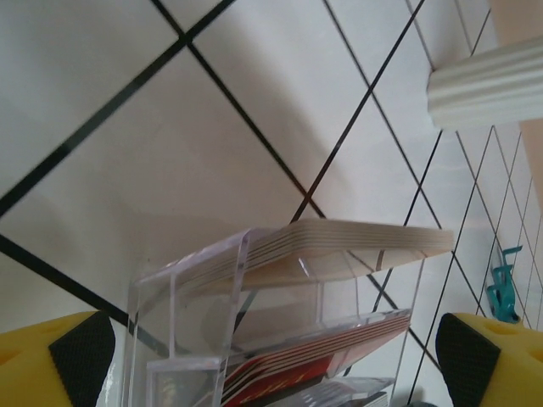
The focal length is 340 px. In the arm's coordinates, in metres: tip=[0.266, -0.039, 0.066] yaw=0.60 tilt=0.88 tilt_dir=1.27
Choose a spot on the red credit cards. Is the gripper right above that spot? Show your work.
Red credit cards: pixel (297, 365)
Where the gripper would land: (176, 293)
Error right in the picture ~ 0.008 m
Error up in the picture ~ -0.013 m
Picture right, in the arm's axes = (cos(yaw), sin(yaw)) = (cos(0.60), sin(0.60)) = (0.825, 0.565)
Picture up, in the arm's axes = (-sin(yaw), cos(yaw)) = (-0.565, 0.825)
Move = error right * picture right + error up * picture up = 0.008 * (0.825, 0.565) + (-0.013) * (-0.565, 0.825) = (0.014, -0.006) m
New position = tip + move = (0.266, -0.039) + (0.014, -0.006) = (0.280, -0.045) m
Length of the move = sqrt(0.014**2 + (-0.006)**2) = 0.015 m
Lined up (within 0.02 m)? 0.015 < 0.02, so yes
